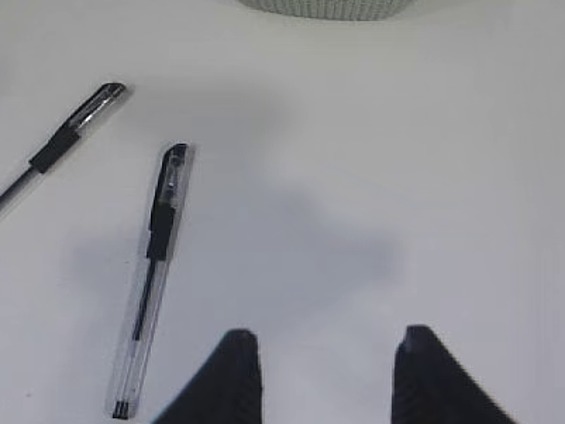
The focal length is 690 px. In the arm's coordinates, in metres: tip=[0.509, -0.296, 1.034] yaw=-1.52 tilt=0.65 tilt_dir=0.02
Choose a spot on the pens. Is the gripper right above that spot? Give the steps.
Pens: pixel (19, 185)
Spot straight below the gripper: (304, 357)
Error right in the picture ≈ -0.156 m
Error up in the picture ≈ 0.095 m
Picture right, in the arm's axes = (cos(yaw), sin(yaw)) = (cos(-1.52), sin(-1.52)) = (0.051, -0.999)
Picture up, in the arm's axes = (-sin(yaw), cos(yaw)) = (0.999, 0.051)
Move = error right × picture right + error up × picture up = -0.156 × (0.051, -0.999) + 0.095 × (0.999, 0.051) = (0.087, 0.161) m
New position = tip + move = (0.509, -0.296) + (0.087, 0.161) = (0.596, -0.135) m
Distance to move = √(0.087² + 0.161²) = 0.183 m
Lined up (within 0.02 m)? 0.183 ≥ 0.02, so no
